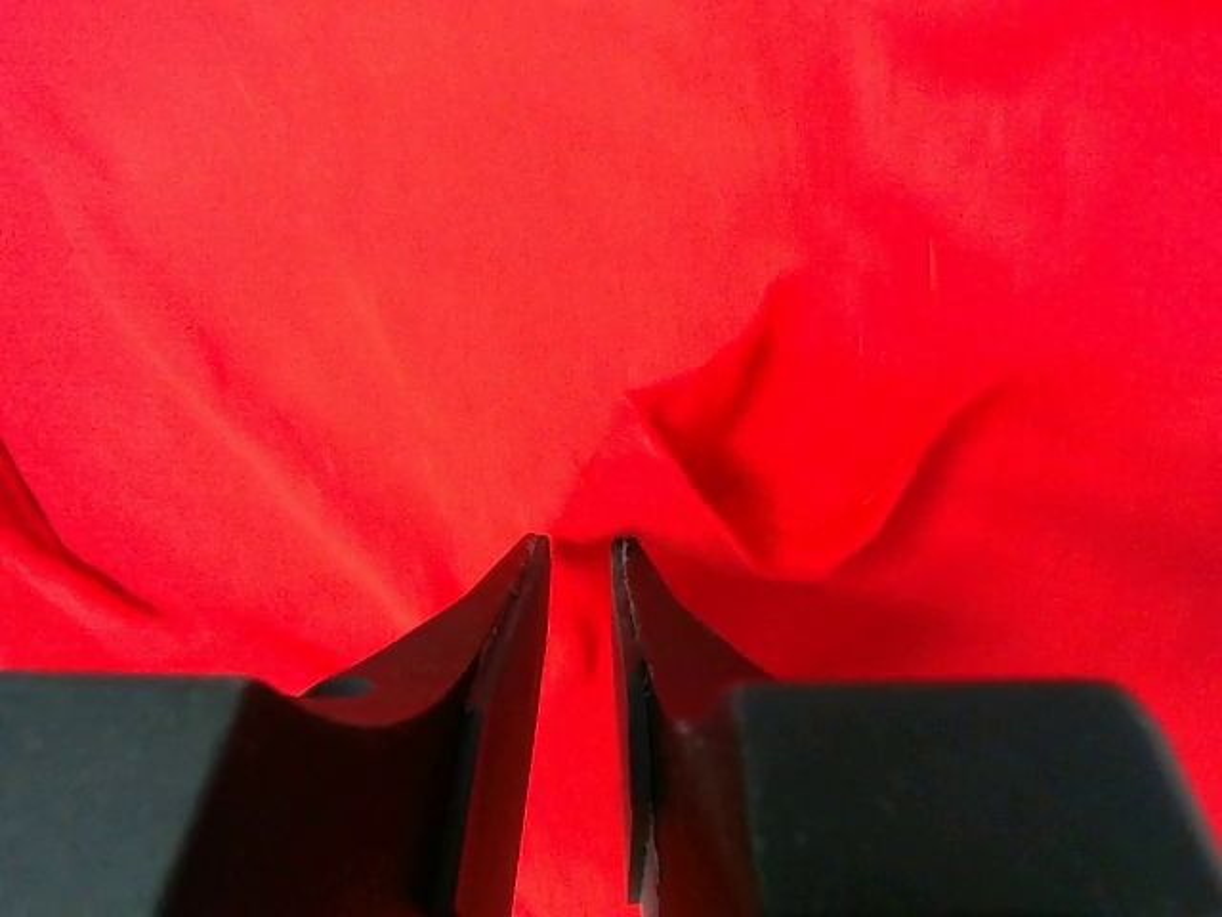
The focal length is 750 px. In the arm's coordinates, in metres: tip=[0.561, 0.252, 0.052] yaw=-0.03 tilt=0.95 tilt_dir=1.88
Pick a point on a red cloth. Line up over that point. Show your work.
Red cloth: pixel (802, 459)
Spot straight below the gripper: (630, 540)
Gap right in the picture ≈ 0.038 m
Gap up in the picture ≈ 0.019 m
Picture right, in the arm's axes = (cos(yaw), sin(yaw)) = (cos(-0.03), sin(-0.03)) = (1.000, -0.030)
Picture up, in the arm's axes = (-sin(yaw), cos(yaw)) = (0.030, 1.000)
Move = gap right · picture right + gap up · picture up = 0.038 · (1.000, -0.030) + 0.019 · (0.030, 1.000) = (0.039, 0.018) m
Target = tip + move = (0.561, 0.252) + (0.039, 0.018) = (0.600, 0.270) m
Distance to move = √(0.039² + 0.018²) = 0.043 m
Lined up before moving (within 0.02 m)? 0.043 ≥ 0.02, so no
